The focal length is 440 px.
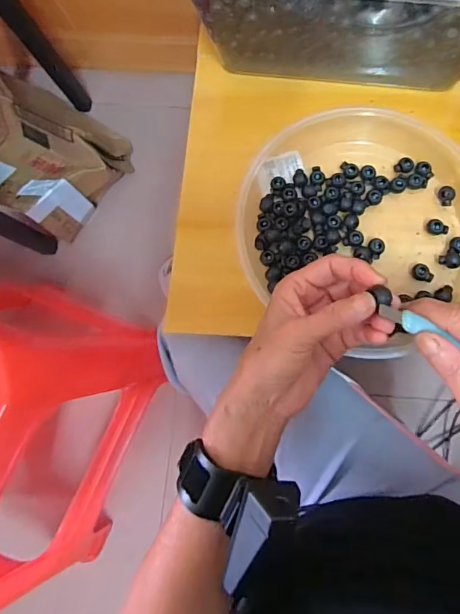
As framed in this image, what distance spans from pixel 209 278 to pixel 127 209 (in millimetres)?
638

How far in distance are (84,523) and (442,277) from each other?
0.640 metres

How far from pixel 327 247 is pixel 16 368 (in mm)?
366

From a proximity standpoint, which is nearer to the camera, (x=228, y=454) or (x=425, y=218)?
(x=228, y=454)

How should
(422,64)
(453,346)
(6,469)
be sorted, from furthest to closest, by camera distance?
(6,469)
(422,64)
(453,346)

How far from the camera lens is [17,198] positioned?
826 mm

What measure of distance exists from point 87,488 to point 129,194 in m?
0.577

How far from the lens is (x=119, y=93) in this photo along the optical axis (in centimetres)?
101.9

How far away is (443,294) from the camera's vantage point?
0.387m

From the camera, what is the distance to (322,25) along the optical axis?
340 mm

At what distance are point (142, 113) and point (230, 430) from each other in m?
0.921

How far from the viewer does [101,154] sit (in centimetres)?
87.3

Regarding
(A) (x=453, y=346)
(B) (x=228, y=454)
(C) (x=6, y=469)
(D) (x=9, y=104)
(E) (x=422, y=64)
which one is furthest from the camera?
(D) (x=9, y=104)

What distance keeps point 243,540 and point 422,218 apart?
11.88 inches

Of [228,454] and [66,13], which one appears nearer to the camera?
[228,454]

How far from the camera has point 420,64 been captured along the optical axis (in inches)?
14.56

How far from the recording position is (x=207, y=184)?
430mm

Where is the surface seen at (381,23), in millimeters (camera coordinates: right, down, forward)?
(132, -247, 338)

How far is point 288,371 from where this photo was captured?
0.297 m

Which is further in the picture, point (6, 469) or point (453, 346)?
point (6, 469)

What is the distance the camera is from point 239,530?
0.298m

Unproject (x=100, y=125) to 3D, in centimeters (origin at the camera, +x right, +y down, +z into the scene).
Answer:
(-29.9, -42.8, 100.5)

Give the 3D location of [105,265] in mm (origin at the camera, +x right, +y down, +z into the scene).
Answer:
(-272, -104, 1022)
